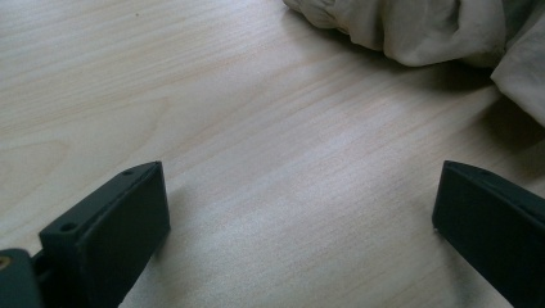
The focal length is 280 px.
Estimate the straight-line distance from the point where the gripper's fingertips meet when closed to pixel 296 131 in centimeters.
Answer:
1.6

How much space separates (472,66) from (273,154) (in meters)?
0.11

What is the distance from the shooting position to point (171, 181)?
0.11 metres

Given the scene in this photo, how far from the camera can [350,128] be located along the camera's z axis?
4.63 inches

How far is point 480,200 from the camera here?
0.233 ft

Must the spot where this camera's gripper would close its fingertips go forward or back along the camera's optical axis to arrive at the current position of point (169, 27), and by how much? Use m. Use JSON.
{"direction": "forward", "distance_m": 0.031}

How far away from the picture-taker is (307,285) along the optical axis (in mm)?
90

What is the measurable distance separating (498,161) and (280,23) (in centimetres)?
11.8

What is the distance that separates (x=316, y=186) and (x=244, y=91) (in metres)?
0.05

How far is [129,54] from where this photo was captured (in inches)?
5.30

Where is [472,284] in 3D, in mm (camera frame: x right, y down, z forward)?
(64, 42, 88)

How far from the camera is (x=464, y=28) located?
0.354ft

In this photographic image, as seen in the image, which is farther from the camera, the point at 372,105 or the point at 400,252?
the point at 372,105

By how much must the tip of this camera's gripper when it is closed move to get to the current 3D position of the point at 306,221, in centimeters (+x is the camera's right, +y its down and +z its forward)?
(0.2, 1.8, -1.3)

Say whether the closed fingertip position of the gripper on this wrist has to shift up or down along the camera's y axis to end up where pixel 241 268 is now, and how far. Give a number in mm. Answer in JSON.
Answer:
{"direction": "down", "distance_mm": 32}

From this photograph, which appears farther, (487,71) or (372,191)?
(487,71)

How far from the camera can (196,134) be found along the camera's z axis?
0.12m

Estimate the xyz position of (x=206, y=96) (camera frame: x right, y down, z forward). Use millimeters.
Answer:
(-29, -25, 124)

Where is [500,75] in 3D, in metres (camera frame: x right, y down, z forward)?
(0.085, -0.029, 0.103)

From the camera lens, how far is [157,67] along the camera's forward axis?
5.17 inches

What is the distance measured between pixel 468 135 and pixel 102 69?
167mm

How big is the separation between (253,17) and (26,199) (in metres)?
0.13

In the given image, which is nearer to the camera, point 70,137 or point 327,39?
point 70,137

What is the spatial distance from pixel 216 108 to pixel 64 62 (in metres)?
0.08

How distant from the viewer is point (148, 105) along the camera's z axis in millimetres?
121
